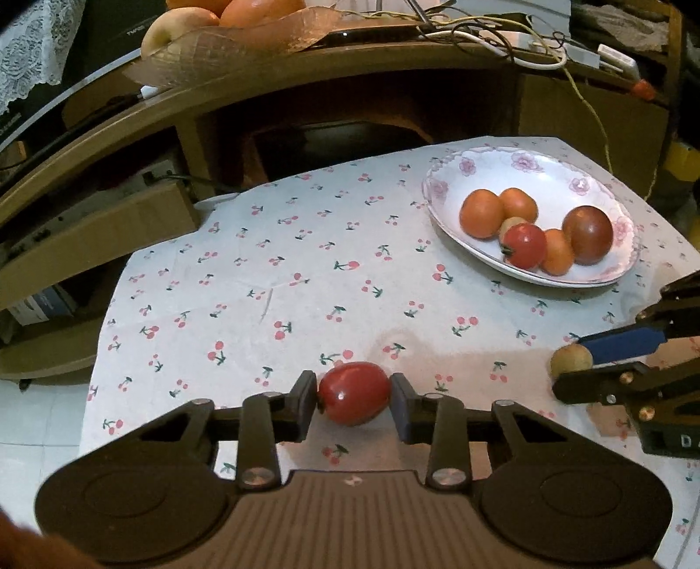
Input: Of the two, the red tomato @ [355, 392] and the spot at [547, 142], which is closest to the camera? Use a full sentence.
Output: Comparing the red tomato @ [355, 392] and the spot at [547, 142], the smaller distance from the camera belongs to the red tomato @ [355, 392].
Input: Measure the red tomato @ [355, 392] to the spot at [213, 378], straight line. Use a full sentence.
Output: The direct distance between the red tomato @ [355, 392] and the spot at [213, 378] works out to 0.095 m.
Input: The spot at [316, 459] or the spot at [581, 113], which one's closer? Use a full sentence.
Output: In the depth comparison of the spot at [581, 113] and the spot at [316, 459], the closer one is the spot at [316, 459].
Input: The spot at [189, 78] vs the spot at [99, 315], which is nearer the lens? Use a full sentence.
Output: Of the spot at [189, 78] and the spot at [99, 315], the shallower in depth is the spot at [189, 78].
